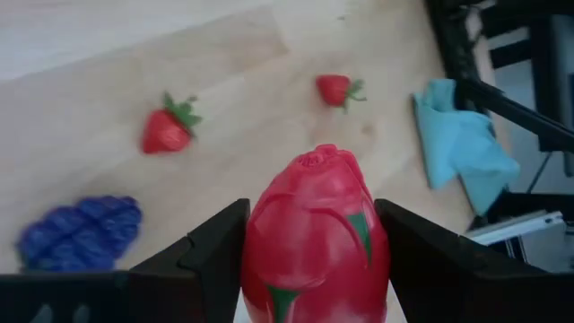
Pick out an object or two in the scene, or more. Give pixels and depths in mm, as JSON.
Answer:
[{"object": "red fruit", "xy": [316, 238], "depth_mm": 79}]

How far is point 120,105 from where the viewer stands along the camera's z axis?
202mm

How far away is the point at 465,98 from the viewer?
1.477ft

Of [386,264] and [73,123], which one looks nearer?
[386,264]

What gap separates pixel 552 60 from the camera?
2.015ft

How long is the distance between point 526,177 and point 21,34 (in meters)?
0.816

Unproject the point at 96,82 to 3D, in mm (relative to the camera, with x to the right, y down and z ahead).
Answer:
(-130, -55, 194)

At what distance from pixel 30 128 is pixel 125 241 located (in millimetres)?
90

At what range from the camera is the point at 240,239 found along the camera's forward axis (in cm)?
8.7

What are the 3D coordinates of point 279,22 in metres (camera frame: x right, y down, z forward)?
(-0.010, -0.136, 0.279)

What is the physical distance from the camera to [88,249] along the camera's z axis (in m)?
0.155

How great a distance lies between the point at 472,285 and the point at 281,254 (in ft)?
0.144

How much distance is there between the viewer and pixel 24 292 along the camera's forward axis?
35 mm

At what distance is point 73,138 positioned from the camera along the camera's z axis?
0.187 metres

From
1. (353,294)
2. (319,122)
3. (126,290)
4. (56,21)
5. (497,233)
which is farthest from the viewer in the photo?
(497,233)

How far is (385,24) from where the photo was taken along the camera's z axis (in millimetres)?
370

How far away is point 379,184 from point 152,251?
0.260m

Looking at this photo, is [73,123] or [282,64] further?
[282,64]
